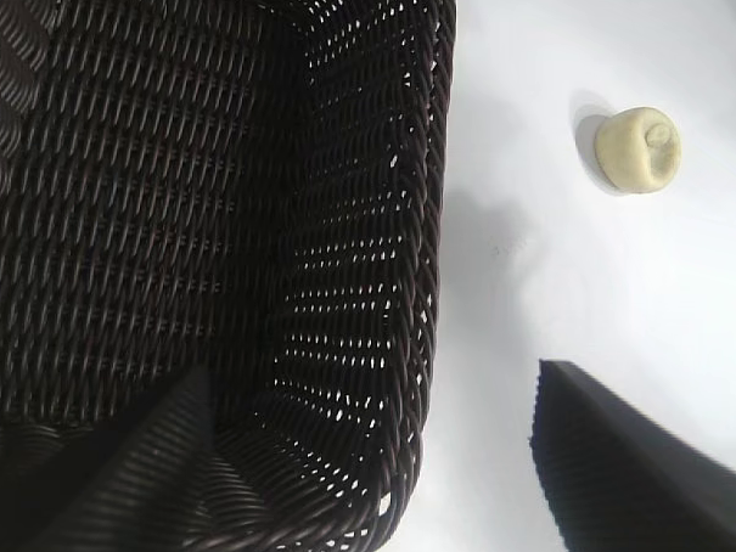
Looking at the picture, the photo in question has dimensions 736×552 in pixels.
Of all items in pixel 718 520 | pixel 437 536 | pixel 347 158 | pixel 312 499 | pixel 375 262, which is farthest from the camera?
pixel 437 536

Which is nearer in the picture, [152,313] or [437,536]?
[152,313]

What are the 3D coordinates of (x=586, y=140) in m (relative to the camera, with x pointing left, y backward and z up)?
(-0.185, -0.526, 0.115)

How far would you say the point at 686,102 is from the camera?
0.603m

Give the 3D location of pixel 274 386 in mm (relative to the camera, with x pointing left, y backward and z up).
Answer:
(49, -333, -58)

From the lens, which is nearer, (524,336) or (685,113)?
(524,336)

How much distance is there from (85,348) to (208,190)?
100 millimetres

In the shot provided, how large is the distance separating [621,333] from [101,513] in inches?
19.13

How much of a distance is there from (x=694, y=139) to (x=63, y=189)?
0.552 metres

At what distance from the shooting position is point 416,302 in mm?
267

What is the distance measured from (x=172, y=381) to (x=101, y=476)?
0.029m

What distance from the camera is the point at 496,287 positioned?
0.450 metres

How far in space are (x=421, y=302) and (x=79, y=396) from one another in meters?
0.159

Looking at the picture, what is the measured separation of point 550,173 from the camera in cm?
49.7

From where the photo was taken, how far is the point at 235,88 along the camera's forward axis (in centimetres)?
35.3

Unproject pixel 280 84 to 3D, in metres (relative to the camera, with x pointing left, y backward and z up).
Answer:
(0.051, -0.367, 0.112)

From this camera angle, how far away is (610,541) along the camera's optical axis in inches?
3.73

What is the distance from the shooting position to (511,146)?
0.482 m

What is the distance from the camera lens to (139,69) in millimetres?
329

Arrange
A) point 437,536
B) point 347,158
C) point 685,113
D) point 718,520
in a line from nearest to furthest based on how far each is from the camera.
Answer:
1. point 718,520
2. point 347,158
3. point 437,536
4. point 685,113

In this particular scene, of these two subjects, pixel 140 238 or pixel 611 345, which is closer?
pixel 140 238

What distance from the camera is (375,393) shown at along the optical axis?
265 mm

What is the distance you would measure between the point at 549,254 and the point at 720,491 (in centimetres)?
41.6
